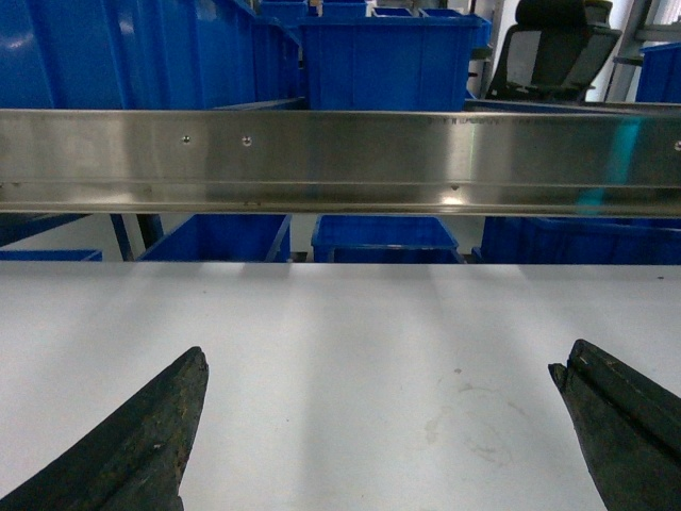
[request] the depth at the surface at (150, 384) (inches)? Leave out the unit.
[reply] 3.3
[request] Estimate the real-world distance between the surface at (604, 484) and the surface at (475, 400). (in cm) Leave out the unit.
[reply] 27.5
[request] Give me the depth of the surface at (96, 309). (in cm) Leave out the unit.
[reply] 44.4
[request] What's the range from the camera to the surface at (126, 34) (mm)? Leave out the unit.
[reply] 384
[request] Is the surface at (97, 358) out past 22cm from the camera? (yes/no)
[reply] yes
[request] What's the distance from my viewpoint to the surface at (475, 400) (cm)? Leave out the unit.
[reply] 34.4
